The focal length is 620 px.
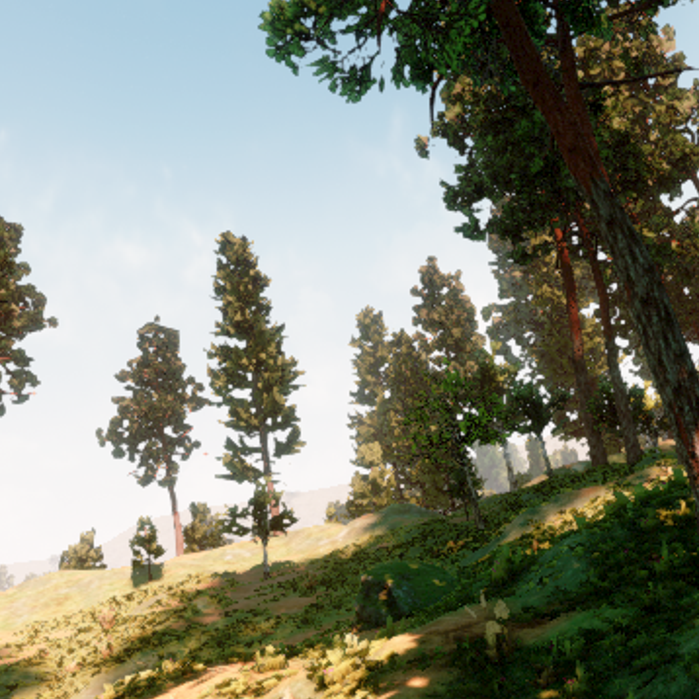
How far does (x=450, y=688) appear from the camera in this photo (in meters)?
7.56

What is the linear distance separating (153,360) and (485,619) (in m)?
57.1

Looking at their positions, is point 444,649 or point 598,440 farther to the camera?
point 598,440

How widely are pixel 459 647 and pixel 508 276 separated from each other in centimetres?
7192

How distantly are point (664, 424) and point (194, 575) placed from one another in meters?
28.0

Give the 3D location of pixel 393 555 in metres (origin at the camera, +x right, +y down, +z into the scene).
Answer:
(2.31, 9.77, 29.59)

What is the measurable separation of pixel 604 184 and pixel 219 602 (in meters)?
25.0

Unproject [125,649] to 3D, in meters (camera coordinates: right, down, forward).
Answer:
(-7.66, 10.70, 23.89)

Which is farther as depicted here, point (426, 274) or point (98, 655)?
point (426, 274)

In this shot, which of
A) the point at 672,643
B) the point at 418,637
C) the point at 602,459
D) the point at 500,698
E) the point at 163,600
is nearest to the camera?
the point at 672,643

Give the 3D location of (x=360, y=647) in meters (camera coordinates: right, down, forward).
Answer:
(0.28, 5.20, 11.01)

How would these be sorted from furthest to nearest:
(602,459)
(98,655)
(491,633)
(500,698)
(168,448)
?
(168,448) > (602,459) > (98,655) > (491,633) > (500,698)

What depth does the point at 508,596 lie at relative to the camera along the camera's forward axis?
1055cm

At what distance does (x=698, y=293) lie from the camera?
4619cm

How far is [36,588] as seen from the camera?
4044cm

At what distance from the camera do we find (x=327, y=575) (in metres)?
30.2

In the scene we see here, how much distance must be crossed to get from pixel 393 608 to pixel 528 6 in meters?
15.0

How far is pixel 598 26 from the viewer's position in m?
13.2

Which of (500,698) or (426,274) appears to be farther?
(426,274)

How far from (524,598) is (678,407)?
4193 mm

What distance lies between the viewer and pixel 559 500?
22.1 m

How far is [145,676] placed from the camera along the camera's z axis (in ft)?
40.8

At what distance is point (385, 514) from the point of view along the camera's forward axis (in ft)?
136
